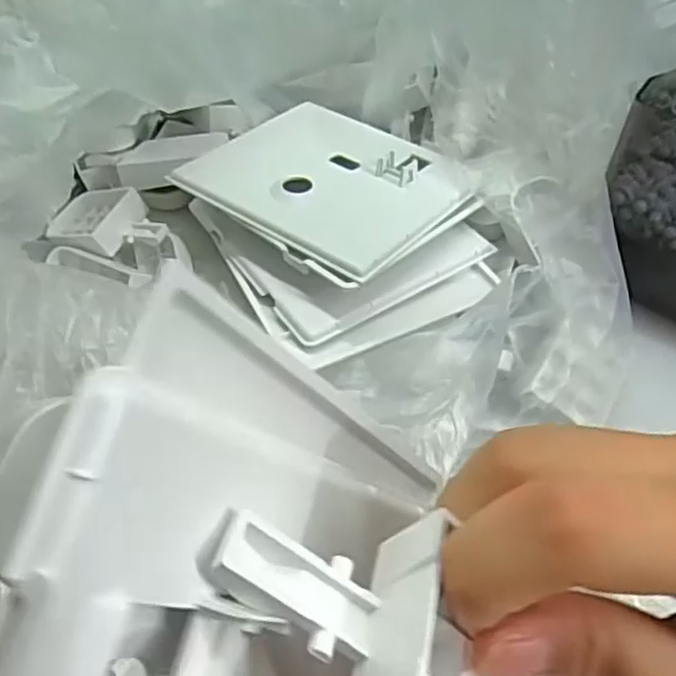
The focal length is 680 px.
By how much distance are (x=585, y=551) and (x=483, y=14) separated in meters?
0.408

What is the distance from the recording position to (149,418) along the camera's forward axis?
0.117m

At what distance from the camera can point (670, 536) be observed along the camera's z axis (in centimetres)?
11.6

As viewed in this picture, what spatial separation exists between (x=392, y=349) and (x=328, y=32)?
260 mm

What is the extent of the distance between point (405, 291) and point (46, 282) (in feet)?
0.647

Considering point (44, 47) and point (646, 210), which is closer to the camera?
point (44, 47)

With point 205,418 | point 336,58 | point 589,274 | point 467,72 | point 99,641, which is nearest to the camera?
point 99,641

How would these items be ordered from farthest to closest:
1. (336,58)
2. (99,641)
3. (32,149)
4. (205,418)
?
1. (336,58)
2. (32,149)
3. (205,418)
4. (99,641)

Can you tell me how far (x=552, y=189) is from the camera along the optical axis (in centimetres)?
41.0

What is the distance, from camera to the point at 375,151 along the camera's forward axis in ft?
1.475

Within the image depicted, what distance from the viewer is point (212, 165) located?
0.426m

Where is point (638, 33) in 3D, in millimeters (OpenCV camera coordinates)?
(141, -143, 319)

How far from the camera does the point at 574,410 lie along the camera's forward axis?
0.365 meters

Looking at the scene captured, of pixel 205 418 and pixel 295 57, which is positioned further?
pixel 295 57

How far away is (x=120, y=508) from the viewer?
0.110m

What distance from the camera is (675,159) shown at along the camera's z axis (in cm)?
43.9

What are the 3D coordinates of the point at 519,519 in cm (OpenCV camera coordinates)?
(3.2, 3.2, 12.0)

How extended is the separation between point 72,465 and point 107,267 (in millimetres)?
361

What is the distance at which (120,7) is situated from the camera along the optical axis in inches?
14.20

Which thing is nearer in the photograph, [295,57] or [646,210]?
[646,210]

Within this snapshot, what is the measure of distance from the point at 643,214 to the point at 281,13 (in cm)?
27.5

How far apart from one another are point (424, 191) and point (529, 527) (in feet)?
1.072

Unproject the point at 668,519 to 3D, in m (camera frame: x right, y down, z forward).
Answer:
(0.057, 0.031, 0.118)
